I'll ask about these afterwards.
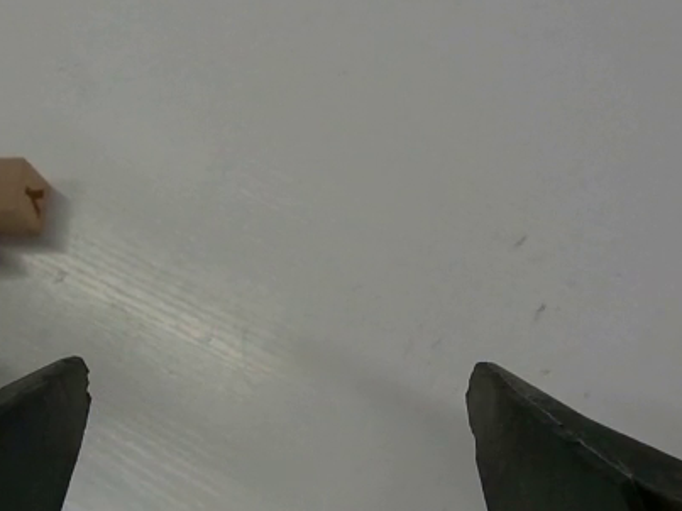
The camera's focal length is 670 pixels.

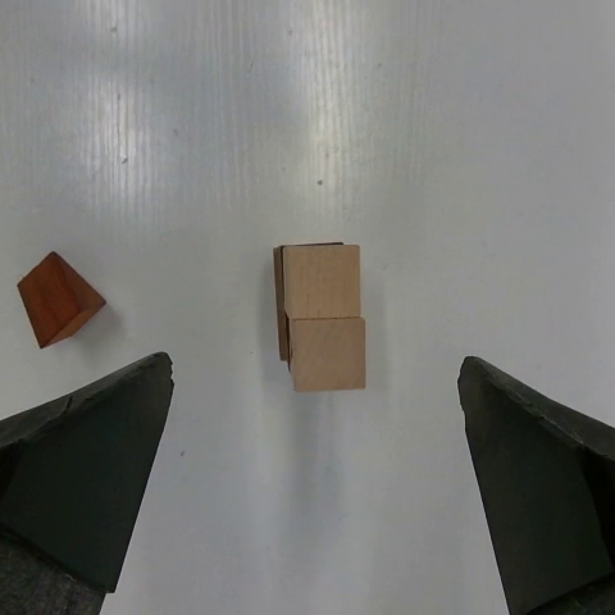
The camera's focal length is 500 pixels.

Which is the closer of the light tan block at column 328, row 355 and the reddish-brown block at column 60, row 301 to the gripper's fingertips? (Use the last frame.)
The light tan block
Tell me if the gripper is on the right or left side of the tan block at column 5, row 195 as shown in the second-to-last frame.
Right
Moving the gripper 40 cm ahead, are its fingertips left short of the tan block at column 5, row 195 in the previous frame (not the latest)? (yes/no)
No
